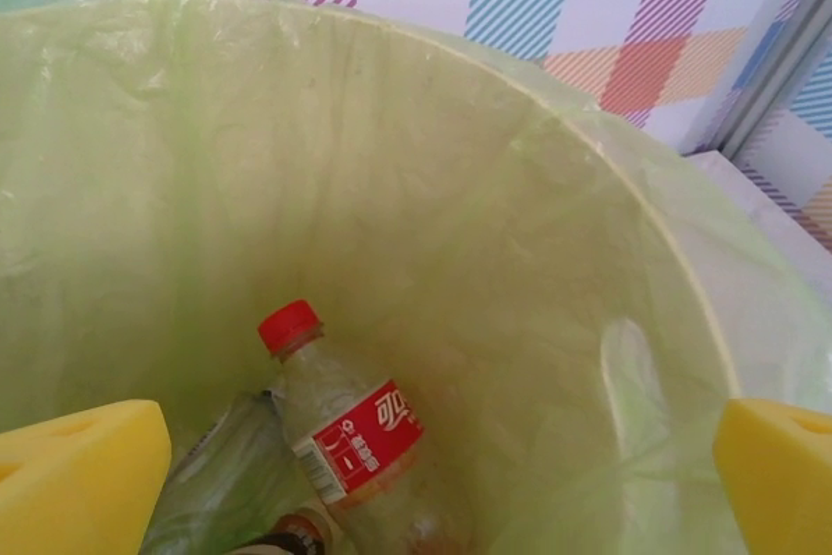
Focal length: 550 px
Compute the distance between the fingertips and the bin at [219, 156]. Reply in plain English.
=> roughly 19.1 cm
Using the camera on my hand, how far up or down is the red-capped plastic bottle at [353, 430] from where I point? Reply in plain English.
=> Around 12.7 cm down, I think.
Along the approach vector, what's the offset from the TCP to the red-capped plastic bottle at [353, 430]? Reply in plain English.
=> It's 11.9 cm.
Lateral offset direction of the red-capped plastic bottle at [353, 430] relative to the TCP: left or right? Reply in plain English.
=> Looks like left.
